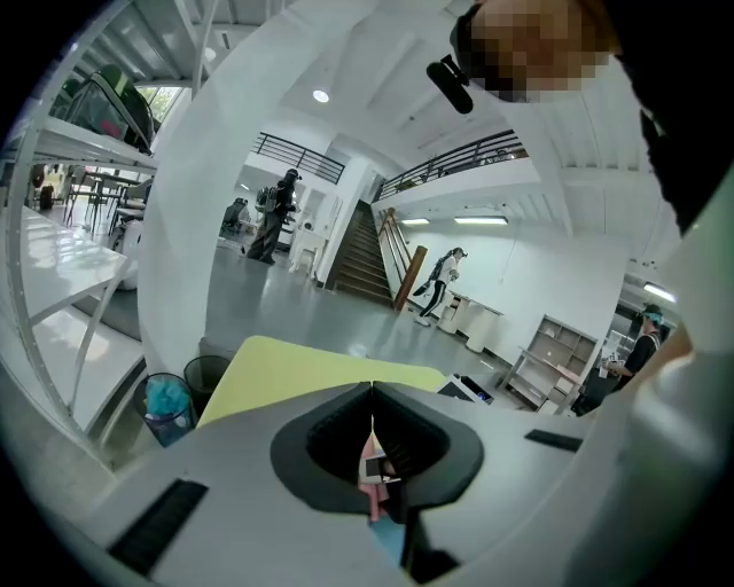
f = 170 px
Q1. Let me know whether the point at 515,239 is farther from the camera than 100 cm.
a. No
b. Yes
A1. b

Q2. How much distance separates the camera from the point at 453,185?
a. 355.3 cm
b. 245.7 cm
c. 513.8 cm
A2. b

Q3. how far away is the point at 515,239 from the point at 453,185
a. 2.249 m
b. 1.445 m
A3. b

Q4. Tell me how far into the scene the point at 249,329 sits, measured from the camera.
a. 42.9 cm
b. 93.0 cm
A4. b

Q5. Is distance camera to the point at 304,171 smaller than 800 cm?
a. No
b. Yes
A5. b

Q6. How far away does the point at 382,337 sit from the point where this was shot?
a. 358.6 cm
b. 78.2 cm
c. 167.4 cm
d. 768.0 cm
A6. c

